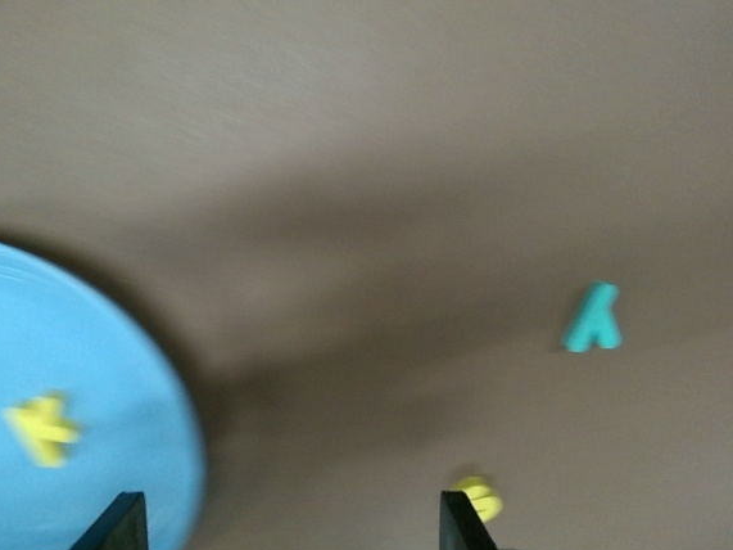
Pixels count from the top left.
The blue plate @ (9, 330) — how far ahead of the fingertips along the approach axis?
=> approx. 5.4 centimeters
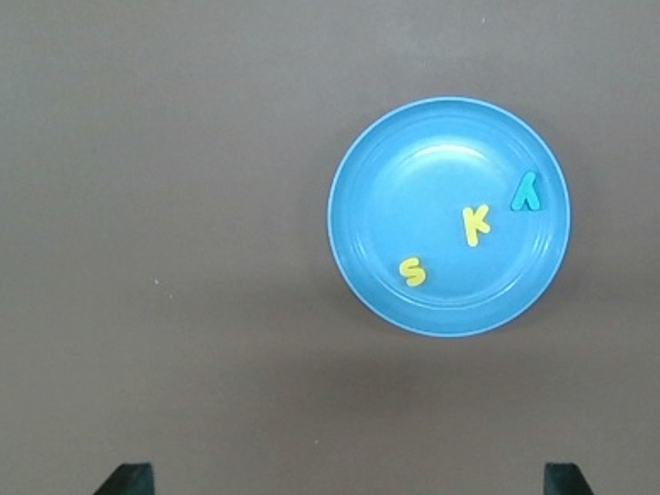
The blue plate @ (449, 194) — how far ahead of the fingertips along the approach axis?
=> approx. 39.6 centimeters
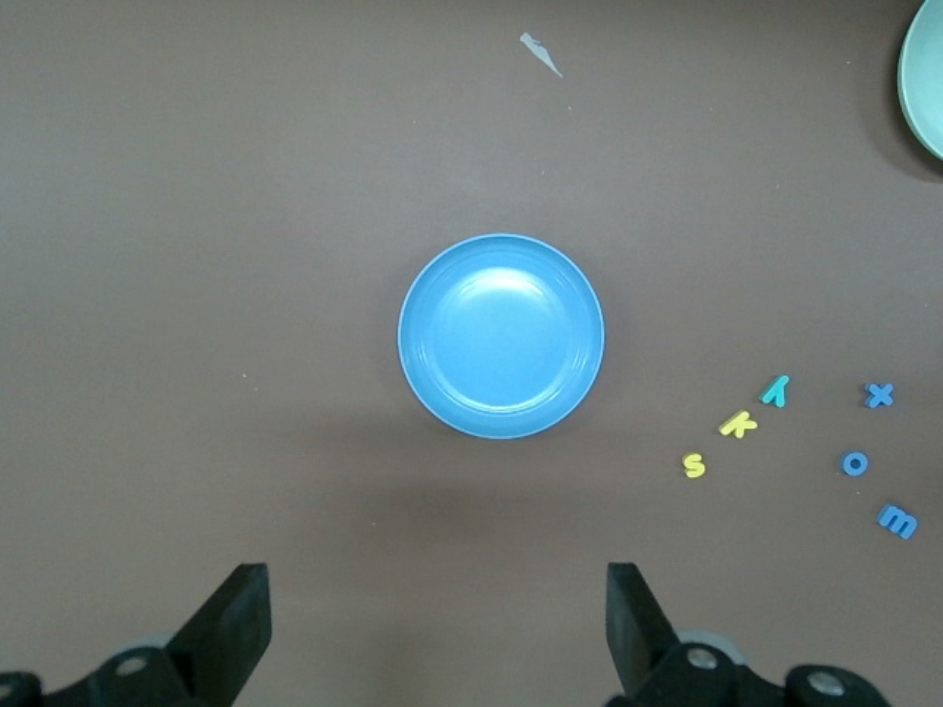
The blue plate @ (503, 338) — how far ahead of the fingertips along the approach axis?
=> approx. 40.7 centimeters
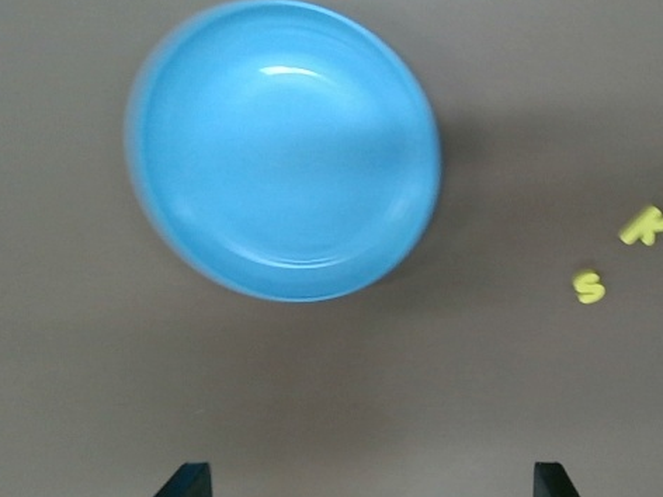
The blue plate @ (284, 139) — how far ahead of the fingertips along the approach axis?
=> approx. 21.5 centimeters
